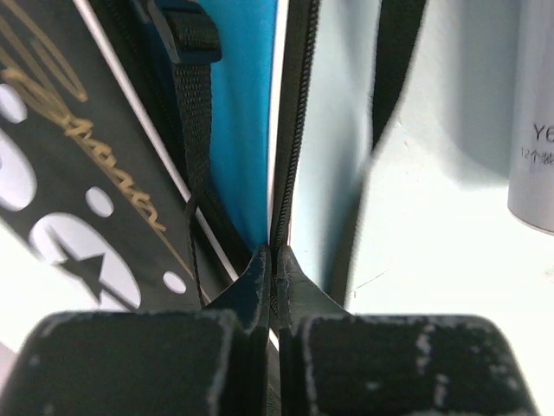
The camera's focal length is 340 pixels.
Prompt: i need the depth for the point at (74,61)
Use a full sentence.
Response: In this image, the depth of the point at (74,61) is roughly 7.0 in.

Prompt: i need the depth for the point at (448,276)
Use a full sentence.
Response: In this image, the depth of the point at (448,276) is roughly 8.6 in.

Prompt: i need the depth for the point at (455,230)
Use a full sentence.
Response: In this image, the depth of the point at (455,230) is roughly 8.0 in.

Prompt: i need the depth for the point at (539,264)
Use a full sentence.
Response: In this image, the depth of the point at (539,264) is roughly 8.0 in.

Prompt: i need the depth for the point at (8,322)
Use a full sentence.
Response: In this image, the depth of the point at (8,322) is roughly 13.8 in.

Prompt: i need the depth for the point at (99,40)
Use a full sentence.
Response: In this image, the depth of the point at (99,40) is roughly 6.4 in.

